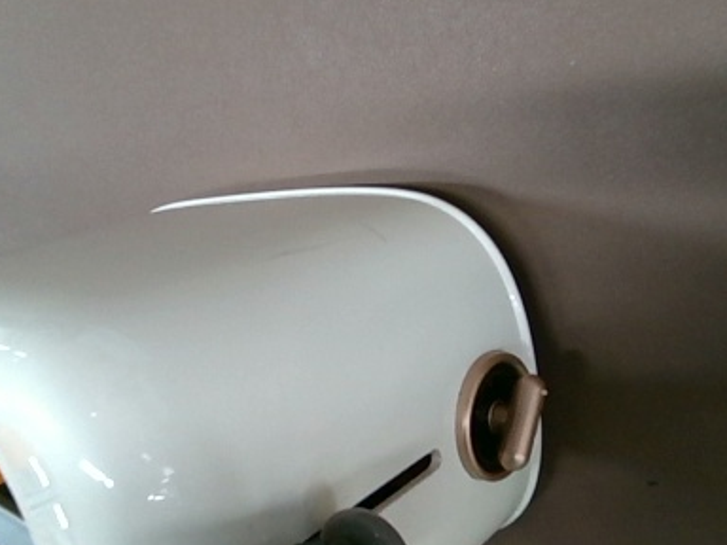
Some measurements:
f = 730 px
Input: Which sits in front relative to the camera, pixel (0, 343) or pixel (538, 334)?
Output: pixel (0, 343)
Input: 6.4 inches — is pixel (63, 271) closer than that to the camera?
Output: no
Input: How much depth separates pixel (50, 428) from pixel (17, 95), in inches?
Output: ~12.1 inches
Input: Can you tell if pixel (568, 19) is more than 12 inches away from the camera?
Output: no
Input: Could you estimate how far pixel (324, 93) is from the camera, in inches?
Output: ~11.3 inches
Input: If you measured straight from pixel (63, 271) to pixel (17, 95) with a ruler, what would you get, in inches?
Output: ~11.8 inches
